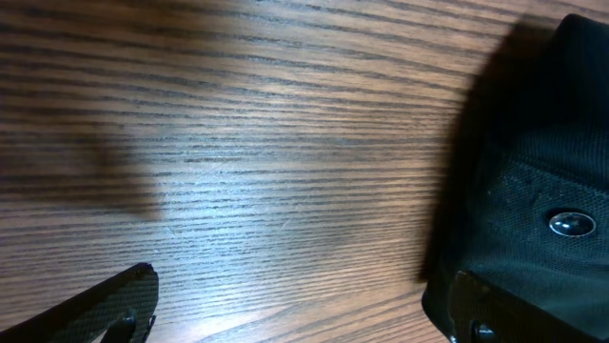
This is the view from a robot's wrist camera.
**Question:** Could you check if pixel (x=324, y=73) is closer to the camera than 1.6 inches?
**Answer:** no

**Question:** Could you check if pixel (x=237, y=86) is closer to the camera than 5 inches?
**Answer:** yes

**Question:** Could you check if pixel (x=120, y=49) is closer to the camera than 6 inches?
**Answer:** yes

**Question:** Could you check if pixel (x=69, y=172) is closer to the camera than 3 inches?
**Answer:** no

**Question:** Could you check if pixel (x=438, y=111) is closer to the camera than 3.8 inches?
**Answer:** no

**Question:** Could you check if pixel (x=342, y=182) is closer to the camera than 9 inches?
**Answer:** yes

